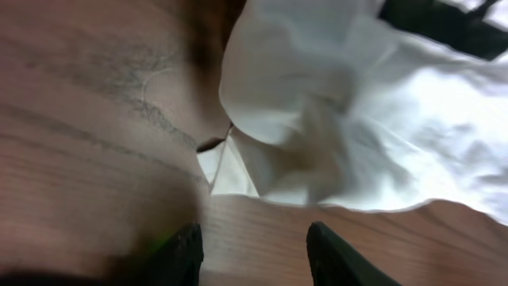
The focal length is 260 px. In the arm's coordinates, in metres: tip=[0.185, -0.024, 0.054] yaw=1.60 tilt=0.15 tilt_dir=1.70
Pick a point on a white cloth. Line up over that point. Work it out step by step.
White cloth: pixel (367, 110)
Spot straight below the gripper: (236, 148)
Offset right in the picture ≈ 0.078 m
Offset up in the picture ≈ 0.025 m
Picture right, in the arm's axes = (cos(yaw), sin(yaw)) = (cos(1.60), sin(1.60)) = (-0.029, 1.000)
Picture up, in the arm's axes = (-sin(yaw), cos(yaw)) = (-1.000, -0.029)
Move = offset right × picture right + offset up × picture up = 0.078 × (-0.029, 1.000) + 0.025 × (-1.000, -0.029) = (-0.027, 0.077) m
Target = tip + move = (0.185, -0.024) + (-0.027, 0.077) = (0.158, 0.053) m
Length of the move = √((-0.027)² + 0.077²) = 0.082 m
Lined up before moving (within 0.02 m)? 0.082 ≥ 0.02, so no
